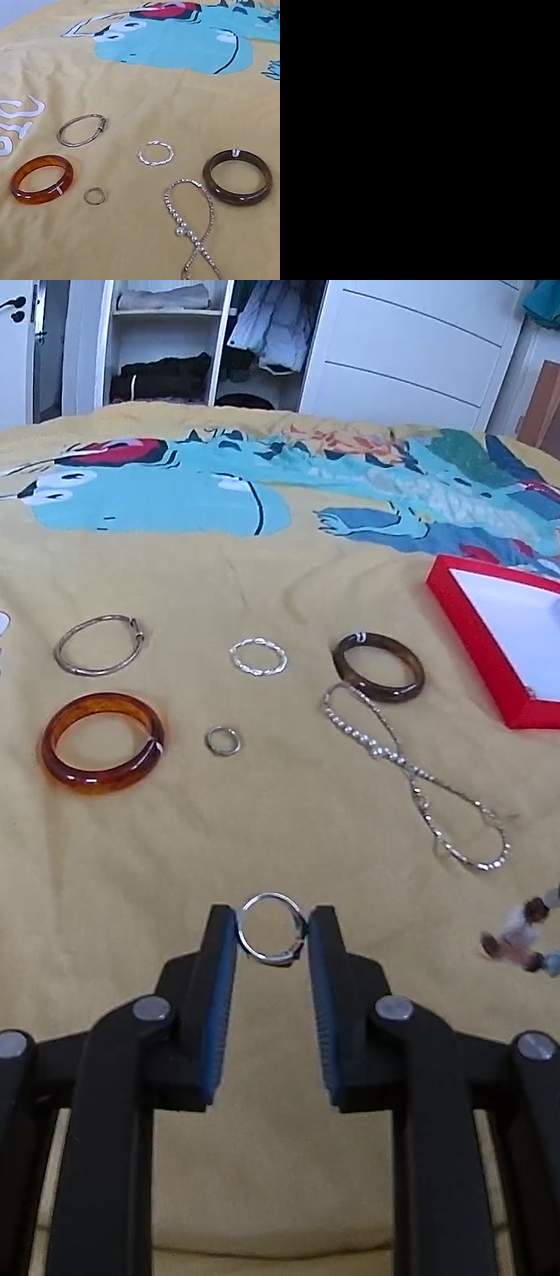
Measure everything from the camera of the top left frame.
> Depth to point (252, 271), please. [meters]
0.239 meters
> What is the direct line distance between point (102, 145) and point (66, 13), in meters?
0.765 meters
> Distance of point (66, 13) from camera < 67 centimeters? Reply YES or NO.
NO
